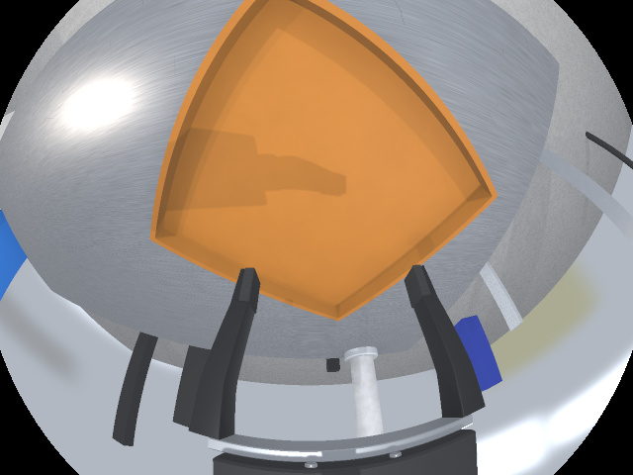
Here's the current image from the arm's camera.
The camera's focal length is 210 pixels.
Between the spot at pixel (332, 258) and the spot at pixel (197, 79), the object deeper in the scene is the spot at pixel (332, 258).
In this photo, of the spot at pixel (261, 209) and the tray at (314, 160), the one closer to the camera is the tray at (314, 160).
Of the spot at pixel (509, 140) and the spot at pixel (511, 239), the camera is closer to the spot at pixel (509, 140).
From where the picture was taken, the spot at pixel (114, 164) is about 0.15 m away.
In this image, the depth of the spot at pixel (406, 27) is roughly 0.10 m.
